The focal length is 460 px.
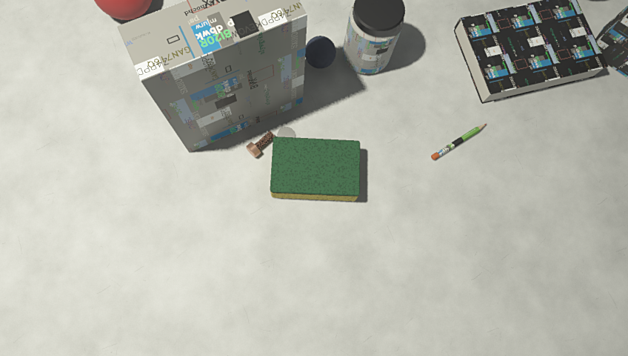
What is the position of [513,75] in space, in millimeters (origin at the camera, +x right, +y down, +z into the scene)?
(268, -137, 615)

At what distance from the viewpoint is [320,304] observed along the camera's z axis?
554mm

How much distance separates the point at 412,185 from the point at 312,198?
132mm

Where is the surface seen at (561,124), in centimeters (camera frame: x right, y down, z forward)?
(34.2, -7.4, 63.3)

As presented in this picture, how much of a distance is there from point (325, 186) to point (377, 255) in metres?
0.11

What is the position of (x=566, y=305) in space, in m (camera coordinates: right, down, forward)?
(0.312, 0.157, 0.568)

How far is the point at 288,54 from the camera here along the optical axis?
0.48 meters

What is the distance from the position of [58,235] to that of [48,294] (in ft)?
0.23

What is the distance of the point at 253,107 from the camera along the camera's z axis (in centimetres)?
56.0

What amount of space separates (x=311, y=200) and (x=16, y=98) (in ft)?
1.35

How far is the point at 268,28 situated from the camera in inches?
16.68

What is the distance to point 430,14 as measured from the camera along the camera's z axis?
0.67m

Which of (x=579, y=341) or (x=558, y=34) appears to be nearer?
(x=579, y=341)

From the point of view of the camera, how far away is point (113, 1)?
1.927 feet

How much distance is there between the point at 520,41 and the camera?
0.63m

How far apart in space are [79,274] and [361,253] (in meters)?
0.34

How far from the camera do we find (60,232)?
56.2 cm

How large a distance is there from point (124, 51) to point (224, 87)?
23.5 centimetres

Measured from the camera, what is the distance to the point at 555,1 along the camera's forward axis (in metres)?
0.65

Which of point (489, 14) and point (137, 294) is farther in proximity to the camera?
point (489, 14)

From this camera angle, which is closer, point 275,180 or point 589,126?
point 275,180
